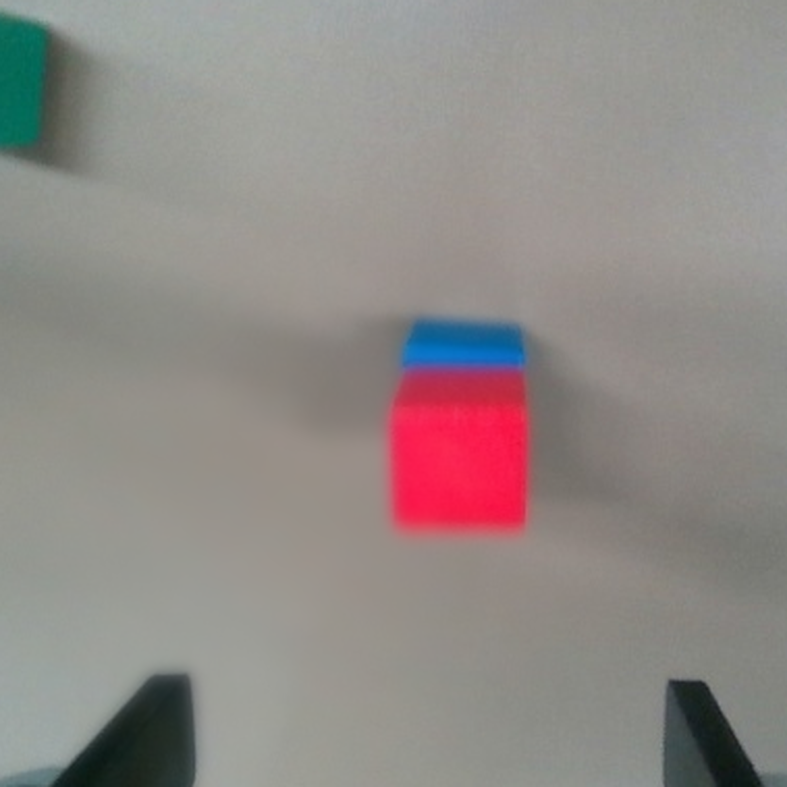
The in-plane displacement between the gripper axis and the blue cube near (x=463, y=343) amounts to 0.1 cm to the right and 6.6 cm up.
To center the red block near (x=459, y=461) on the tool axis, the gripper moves 0.1 cm to the right and 2.6 cm up.
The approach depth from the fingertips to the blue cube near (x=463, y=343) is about 18.0 cm.
